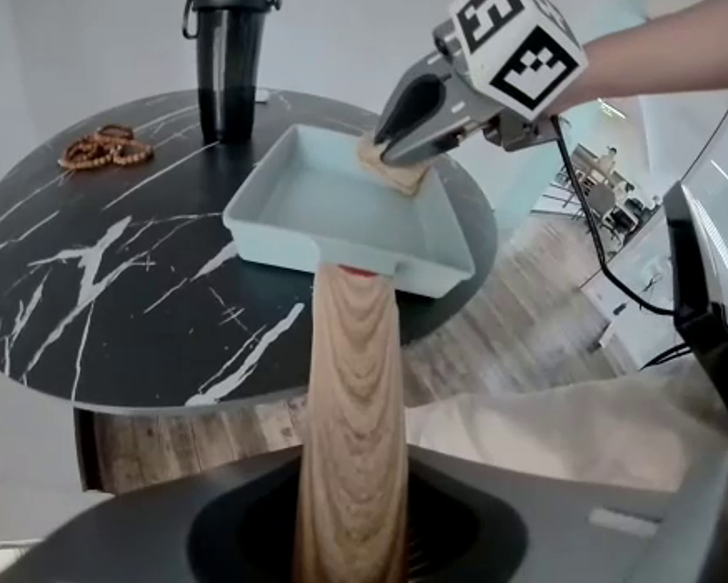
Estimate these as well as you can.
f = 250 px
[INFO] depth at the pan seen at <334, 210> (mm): 228
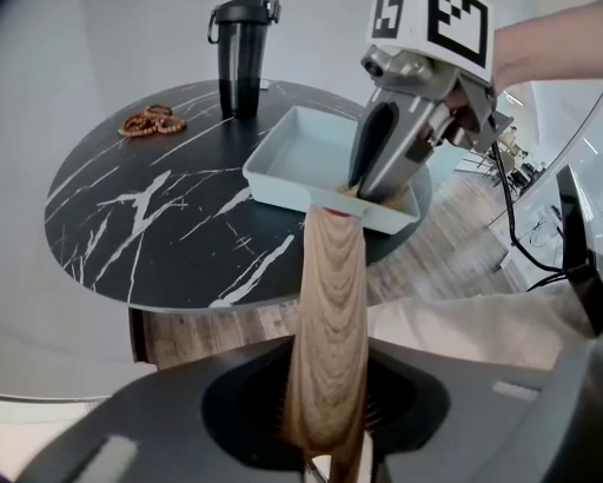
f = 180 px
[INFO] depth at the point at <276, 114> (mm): 315
